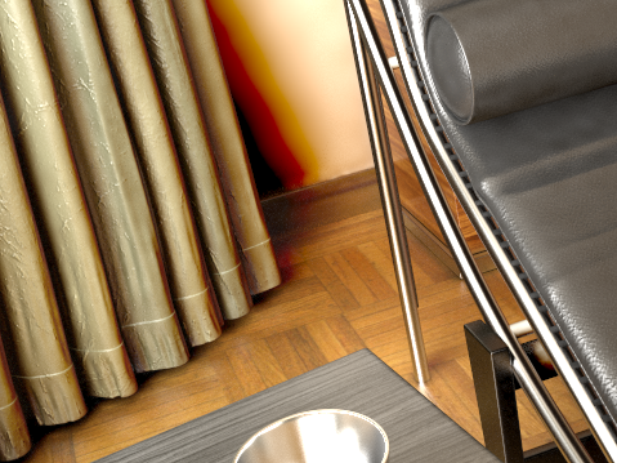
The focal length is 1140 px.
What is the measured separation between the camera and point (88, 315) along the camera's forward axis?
192 cm

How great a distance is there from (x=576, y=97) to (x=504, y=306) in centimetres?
80

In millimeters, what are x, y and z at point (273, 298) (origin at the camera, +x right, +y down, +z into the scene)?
(-69, 128, 2257)

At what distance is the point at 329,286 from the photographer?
226 cm

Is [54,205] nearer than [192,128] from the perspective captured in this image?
Yes

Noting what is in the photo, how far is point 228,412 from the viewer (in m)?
0.93

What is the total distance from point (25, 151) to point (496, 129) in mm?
859

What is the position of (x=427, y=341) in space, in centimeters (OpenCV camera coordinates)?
(20, 18, 200)

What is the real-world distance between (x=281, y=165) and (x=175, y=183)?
50 cm

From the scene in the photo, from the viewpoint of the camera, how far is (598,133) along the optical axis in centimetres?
128

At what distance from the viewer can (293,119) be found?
2.43 metres

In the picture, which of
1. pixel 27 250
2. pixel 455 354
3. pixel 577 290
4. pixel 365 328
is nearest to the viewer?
pixel 577 290

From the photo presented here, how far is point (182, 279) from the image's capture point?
6.73ft

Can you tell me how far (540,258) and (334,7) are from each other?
4.27 feet

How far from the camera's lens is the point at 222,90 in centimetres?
210

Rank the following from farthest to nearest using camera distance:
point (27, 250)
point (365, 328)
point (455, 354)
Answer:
point (365, 328) > point (455, 354) > point (27, 250)

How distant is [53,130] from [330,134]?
81 cm

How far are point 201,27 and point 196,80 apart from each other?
3.9 inches

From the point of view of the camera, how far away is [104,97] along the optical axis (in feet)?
6.11

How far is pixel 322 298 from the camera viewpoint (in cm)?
222

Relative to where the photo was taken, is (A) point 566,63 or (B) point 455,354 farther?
(B) point 455,354

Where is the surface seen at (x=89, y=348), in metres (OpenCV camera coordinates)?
(-0.37, 0.20, 1.95)

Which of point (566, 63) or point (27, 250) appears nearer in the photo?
point (566, 63)
